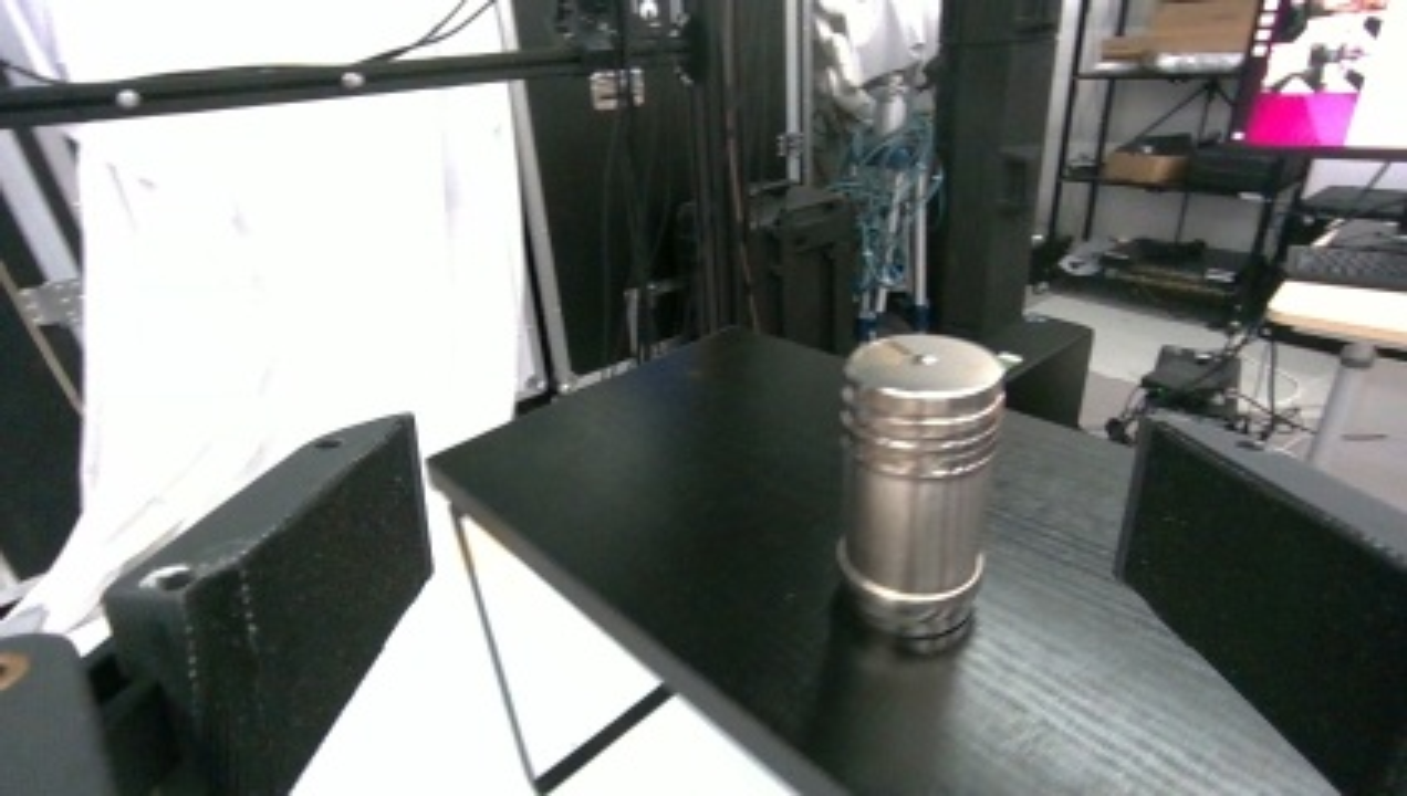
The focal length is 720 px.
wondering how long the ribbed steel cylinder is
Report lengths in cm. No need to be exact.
9
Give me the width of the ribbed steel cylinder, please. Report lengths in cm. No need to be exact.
4
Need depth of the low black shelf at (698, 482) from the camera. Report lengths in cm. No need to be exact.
29
